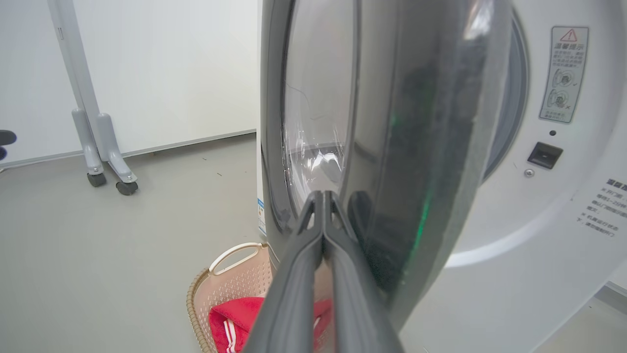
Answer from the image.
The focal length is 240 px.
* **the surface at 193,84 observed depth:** 0.954 meters
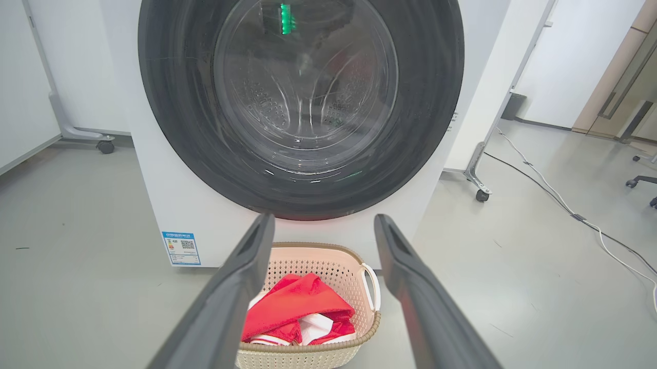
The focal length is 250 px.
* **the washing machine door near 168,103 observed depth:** 0.371 meters
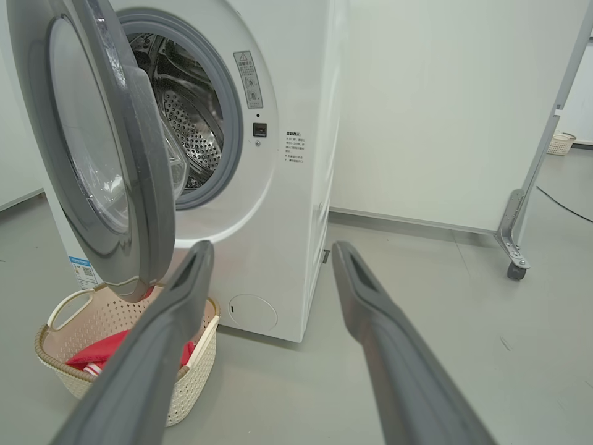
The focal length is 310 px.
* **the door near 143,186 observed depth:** 0.244 meters
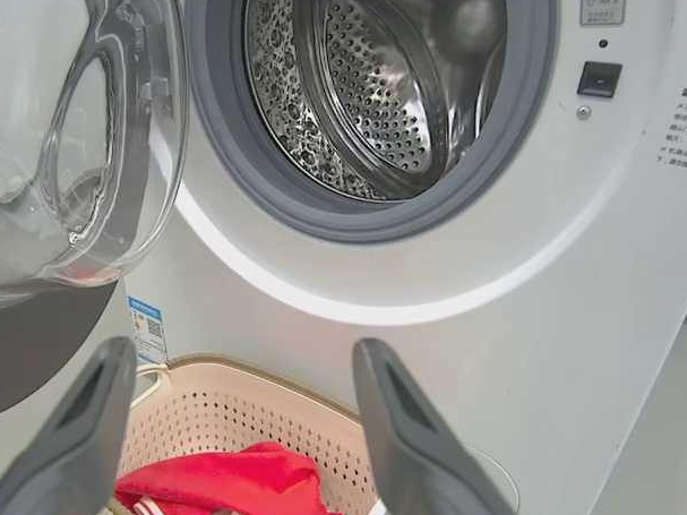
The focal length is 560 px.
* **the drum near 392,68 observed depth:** 0.769 meters
